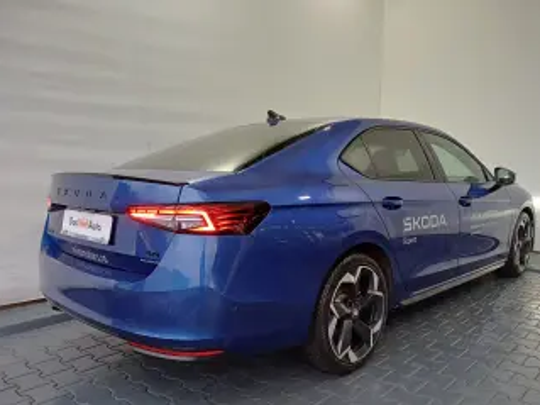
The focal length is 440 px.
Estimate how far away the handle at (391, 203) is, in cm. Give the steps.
Endpoints: (381, 203), (403, 203)
Real span ~ 12.5 cm
Span in pixels = 403 - 381 = 22 px
Distance from the camera = focal length * real span / span in pixels = 440 * 12.5 / 22 = 250.0 cm
